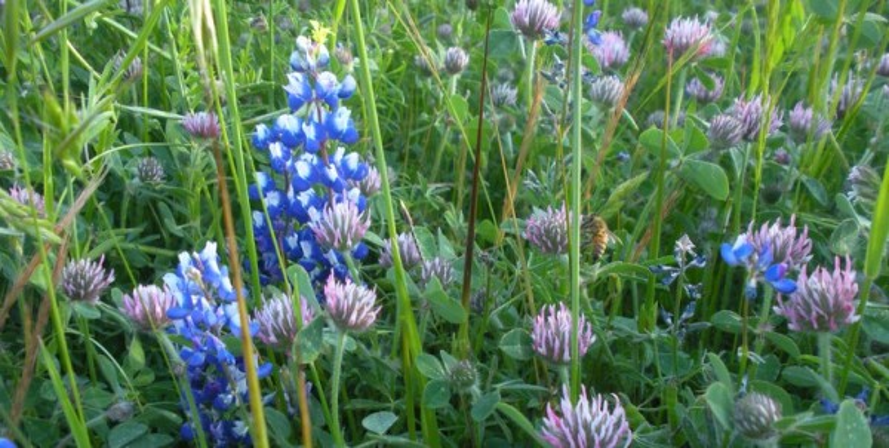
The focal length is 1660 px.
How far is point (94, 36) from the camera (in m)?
0.780
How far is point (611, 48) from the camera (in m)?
0.773
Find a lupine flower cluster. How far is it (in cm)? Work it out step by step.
Pixel: (313, 175)
Opposite edges: (313, 279), (316, 42)
Size in pixels = √((316 - 313)² + (279 - 42)²) = 237 px
Real size ≈ 8.2 cm
Depth = focal length · real size / size in pixels = 1660 · 8.2 / 237 = 57.4 cm
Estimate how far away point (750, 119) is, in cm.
59.3
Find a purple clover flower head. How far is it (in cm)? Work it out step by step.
Pixel: (823, 300)
Opposite edges: (787, 324), (854, 279)
Size in pixels = √((854 - 787)² + (324 - 279)²) = 81 px
Real size ≈ 2.2 cm
Depth = focal length · real size / size in pixels = 1660 · 2.2 / 81 = 45.1 cm
